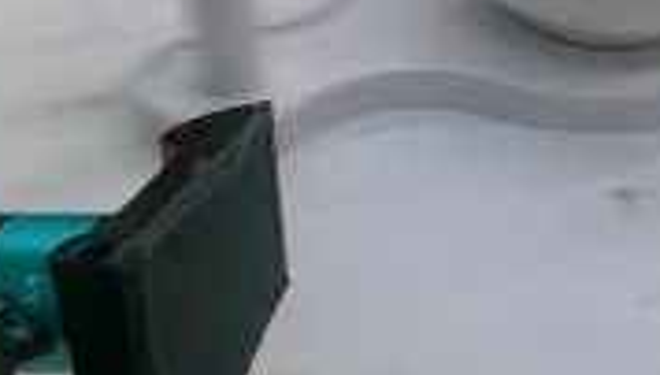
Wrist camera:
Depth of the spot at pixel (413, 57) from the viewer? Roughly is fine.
278 millimetres

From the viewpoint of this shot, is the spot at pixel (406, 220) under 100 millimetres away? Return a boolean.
False

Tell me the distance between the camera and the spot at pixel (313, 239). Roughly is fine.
234 millimetres

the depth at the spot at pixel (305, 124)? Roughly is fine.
265 millimetres

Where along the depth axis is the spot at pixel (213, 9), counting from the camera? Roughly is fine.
247 millimetres

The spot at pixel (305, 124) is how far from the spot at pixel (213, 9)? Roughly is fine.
46 millimetres

